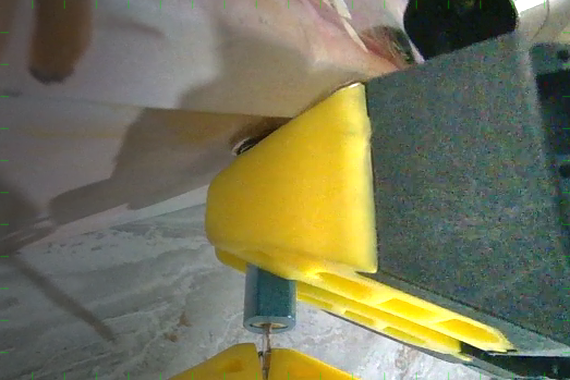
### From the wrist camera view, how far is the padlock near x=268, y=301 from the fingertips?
About 16 mm.

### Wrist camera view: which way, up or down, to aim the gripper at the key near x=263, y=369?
Up.

